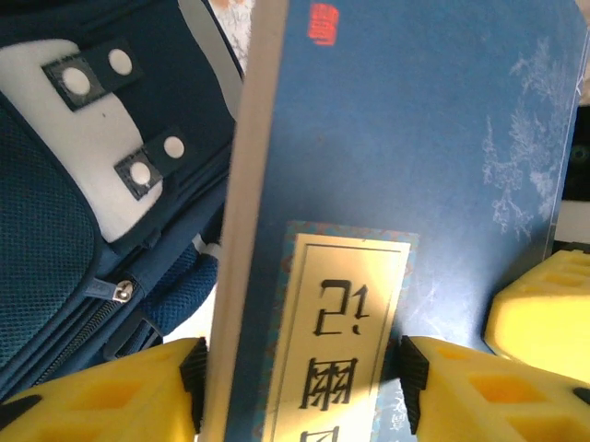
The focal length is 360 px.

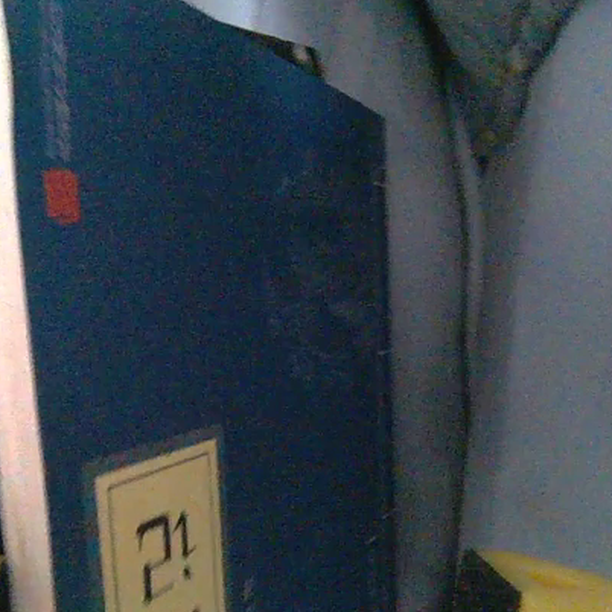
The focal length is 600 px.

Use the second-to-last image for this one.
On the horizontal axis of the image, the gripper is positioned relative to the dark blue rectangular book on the left.
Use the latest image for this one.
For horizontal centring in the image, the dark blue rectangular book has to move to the right.
